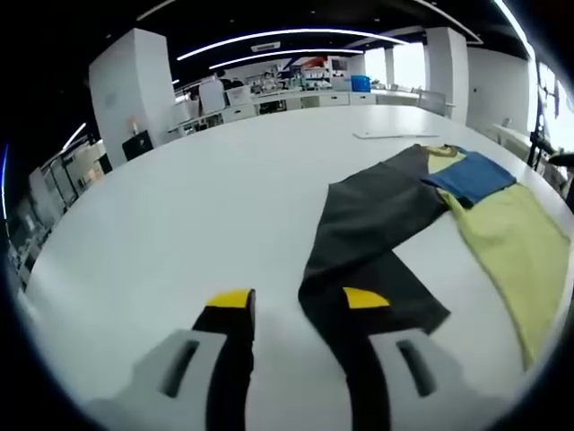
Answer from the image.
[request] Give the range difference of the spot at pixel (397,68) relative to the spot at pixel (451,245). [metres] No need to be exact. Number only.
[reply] 3.87
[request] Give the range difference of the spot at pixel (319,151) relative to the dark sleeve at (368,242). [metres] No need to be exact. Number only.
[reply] 0.19
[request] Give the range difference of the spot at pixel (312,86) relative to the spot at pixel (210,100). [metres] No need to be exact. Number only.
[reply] 2.98
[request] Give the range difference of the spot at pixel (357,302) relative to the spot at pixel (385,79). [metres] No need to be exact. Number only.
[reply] -4.54
